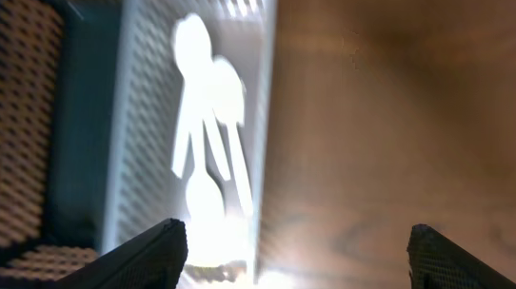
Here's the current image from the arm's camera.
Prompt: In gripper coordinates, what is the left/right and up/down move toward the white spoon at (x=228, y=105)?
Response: left 7.5 cm, down 4.4 cm

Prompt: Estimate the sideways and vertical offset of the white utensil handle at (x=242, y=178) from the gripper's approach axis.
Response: left 5.9 cm, down 11.5 cm

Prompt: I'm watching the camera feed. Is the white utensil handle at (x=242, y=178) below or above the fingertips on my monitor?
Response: above

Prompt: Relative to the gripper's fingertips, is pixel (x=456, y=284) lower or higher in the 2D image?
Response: lower

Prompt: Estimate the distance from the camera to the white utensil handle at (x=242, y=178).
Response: 34.0 cm

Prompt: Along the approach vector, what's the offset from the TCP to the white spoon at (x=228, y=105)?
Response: 25.0 cm

